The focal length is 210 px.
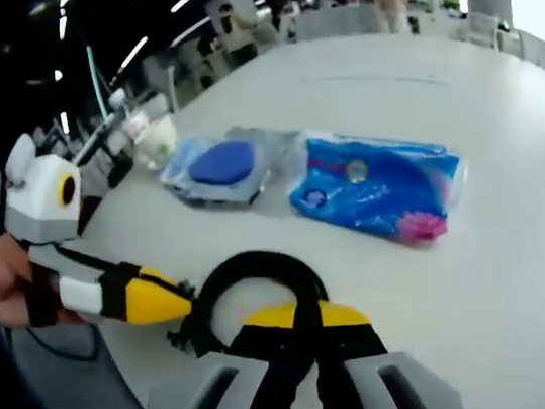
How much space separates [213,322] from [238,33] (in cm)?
358.4

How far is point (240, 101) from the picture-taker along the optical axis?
0.43 metres

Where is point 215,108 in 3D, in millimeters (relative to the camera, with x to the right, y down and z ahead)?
(-141, -228, 468)

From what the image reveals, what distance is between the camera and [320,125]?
258mm

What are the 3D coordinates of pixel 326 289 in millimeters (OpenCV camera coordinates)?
(35, 57, 133)

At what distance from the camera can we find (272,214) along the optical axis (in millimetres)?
194

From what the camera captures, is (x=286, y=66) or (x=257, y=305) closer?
(x=257, y=305)

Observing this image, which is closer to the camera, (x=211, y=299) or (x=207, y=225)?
(x=211, y=299)

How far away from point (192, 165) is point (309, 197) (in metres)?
0.20

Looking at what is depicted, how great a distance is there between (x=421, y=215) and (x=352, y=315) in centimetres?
9.2

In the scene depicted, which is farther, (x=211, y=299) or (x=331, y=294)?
(x=211, y=299)

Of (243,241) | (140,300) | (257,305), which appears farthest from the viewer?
(243,241)

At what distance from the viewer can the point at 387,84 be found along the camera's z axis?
0.905 feet

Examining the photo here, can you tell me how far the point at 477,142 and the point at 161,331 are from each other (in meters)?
0.38

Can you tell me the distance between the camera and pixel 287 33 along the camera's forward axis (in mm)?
2281

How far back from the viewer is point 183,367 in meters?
0.13

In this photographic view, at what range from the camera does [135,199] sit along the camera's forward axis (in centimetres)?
34.5

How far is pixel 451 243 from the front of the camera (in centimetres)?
11.1

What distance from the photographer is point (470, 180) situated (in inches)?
5.04

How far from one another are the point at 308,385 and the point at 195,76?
496.7 cm

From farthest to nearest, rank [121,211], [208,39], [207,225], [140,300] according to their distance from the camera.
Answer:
[208,39], [121,211], [207,225], [140,300]

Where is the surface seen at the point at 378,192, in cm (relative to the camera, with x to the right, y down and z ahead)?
(8.4, -1.0, 15.5)

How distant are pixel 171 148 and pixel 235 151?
0.13 m
